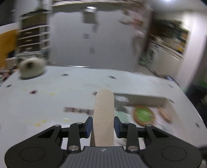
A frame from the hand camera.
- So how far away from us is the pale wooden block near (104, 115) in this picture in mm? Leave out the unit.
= 141
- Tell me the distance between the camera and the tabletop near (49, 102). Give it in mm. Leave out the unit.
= 338
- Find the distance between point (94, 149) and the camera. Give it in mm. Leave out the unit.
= 56
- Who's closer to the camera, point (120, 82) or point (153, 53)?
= point (120, 82)
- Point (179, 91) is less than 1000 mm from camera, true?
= yes
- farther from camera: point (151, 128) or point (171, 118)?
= point (171, 118)
